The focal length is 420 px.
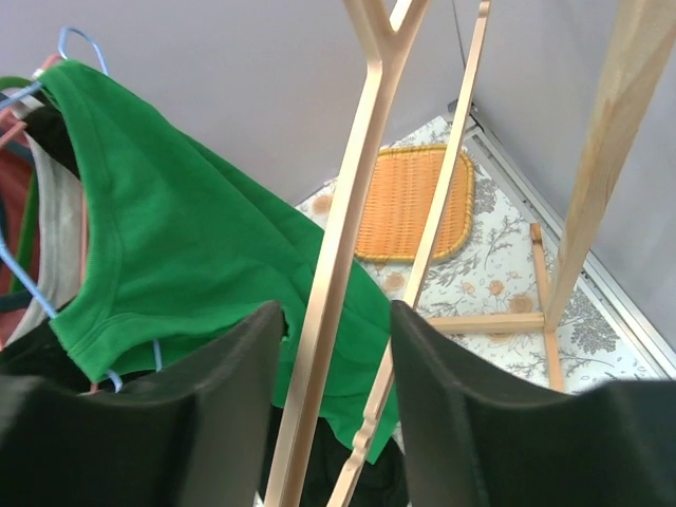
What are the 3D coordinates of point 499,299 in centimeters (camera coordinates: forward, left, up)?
(55.3, -21.5, -5.5)

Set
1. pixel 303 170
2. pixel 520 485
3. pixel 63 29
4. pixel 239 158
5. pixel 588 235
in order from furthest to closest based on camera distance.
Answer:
1. pixel 303 170
2. pixel 239 158
3. pixel 63 29
4. pixel 588 235
5. pixel 520 485

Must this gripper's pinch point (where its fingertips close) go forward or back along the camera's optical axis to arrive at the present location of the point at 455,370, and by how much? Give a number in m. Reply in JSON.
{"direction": "back", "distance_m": 0.063}

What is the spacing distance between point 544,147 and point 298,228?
33.3 cm

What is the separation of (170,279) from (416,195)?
16.71 inches

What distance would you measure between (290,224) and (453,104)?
0.383 m

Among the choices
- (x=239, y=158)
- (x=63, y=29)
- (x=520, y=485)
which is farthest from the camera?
(x=239, y=158)

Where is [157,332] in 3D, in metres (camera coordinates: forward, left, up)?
(0.294, 0.128, -0.053)

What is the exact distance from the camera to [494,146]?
669mm

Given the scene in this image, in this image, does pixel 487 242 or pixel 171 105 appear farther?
pixel 487 242

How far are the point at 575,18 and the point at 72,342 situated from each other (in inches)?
17.15

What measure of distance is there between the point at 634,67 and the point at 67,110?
0.354 meters

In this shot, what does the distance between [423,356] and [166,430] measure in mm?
59

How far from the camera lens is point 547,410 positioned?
4.2 centimetres

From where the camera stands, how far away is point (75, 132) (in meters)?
0.310

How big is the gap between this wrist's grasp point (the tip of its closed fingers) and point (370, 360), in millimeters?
415

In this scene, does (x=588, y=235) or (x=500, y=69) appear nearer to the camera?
(x=588, y=235)

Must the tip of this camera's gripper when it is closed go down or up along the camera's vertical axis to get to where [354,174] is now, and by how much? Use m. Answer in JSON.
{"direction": "up", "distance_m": 0.048}

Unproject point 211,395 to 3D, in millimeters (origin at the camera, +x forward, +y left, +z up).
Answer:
(72, 22, -24)

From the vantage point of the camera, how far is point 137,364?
0.942ft

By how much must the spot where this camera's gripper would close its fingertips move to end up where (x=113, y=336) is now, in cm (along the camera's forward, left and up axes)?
(11.3, 14.2, -3.1)

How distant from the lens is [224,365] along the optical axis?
0.288 feet

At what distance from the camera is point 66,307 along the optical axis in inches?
9.88

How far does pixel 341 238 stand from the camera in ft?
0.447

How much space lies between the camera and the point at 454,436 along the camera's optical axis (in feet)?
0.225

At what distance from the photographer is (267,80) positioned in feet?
1.861
